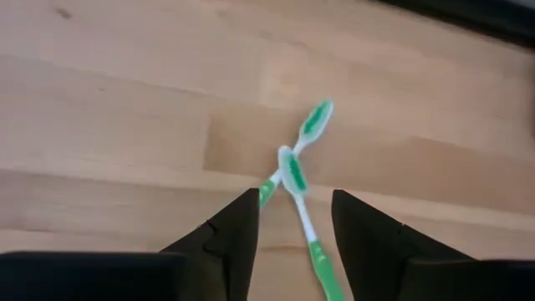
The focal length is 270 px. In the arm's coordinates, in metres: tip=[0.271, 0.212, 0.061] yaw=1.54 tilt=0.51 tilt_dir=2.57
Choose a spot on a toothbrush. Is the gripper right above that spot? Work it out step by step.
Toothbrush: pixel (292, 176)
Spot straight below the gripper: (257, 191)
Error right in the image ≈ 0.022 m
Error up in the image ≈ 0.011 m
Image right, in the arm's axes = (cos(yaw), sin(yaw)) = (cos(1.54), sin(1.54)) = (0.031, 1.000)
Image up, in the arm's axes = (-sin(yaw), cos(yaw)) = (-1.000, 0.031)
Move = error right × image right + error up × image up = 0.022 × (0.031, 1.000) + 0.011 × (-1.000, 0.031) = (-0.010, 0.022) m
Goal = tip + move = (0.271, 0.212) + (-0.010, 0.022) = (0.261, 0.234) m
Length of the move = √((-0.010)² + 0.022²) = 0.024 m
Lined up (within 0.02 m)? 0.024 ≥ 0.02, so no
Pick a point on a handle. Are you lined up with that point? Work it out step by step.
Handle: pixel (323, 270)
Spot straight below the gripper: (257, 191)
Error right in the image ≈ 0.043 m
Error up in the image ≈ -0.051 m
Image right, in the arm's axes = (cos(yaw), sin(yaw)) = (cos(1.54), sin(1.54)) = (0.031, 1.000)
Image up, in the arm's axes = (-sin(yaw), cos(yaw)) = (-1.000, 0.031)
Move = error right × image right + error up × image up = 0.043 × (0.031, 1.000) + (-0.051) × (-1.000, 0.031) = (0.052, 0.041) m
Goal = tip + move = (0.271, 0.212) + (0.052, 0.041) = (0.323, 0.253) m
Length of the move = √(0.052² + 0.041²) = 0.066 m
Lined up (within 0.02 m)? 0.066 ≥ 0.02, so no
